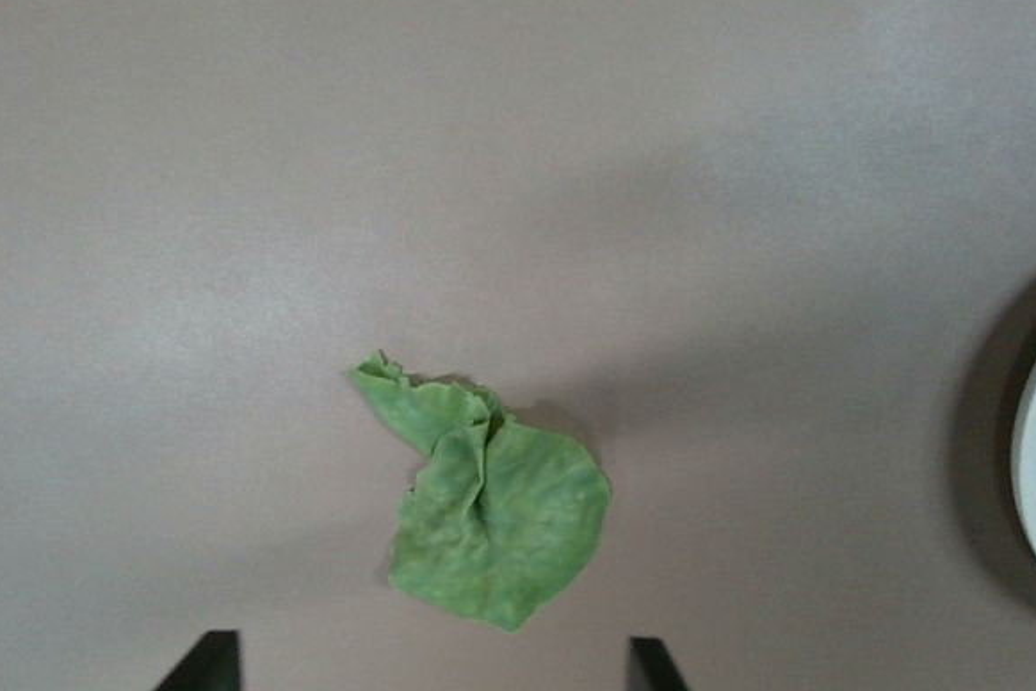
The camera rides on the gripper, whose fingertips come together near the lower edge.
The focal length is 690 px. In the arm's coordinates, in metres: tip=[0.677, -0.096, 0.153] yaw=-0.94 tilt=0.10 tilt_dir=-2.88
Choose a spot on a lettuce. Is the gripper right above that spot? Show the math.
Lettuce: pixel (488, 515)
Spot straight below the gripper: (468, 492)
Error right in the picture ≈ 0.008 m
Error up in the picture ≈ -0.012 m
Picture right, in the arm's axes = (cos(yaw), sin(yaw)) = (cos(-0.94), sin(-0.94)) = (0.590, -0.808)
Picture up, in the arm's axes = (-sin(yaw), cos(yaw)) = (0.808, 0.590)
Move = error right * picture right + error up * picture up = 0.008 * (0.590, -0.808) + (-0.012) * (0.808, 0.590) = (-0.005, -0.014) m
New position = tip + move = (0.677, -0.096) + (-0.005, -0.014) = (0.672, -0.110) m
Distance to move = sqrt((-0.005)^2 + (-0.014)^2) = 0.015 m
Lined up (within 0.02 m)? 0.015 < 0.02, so yes
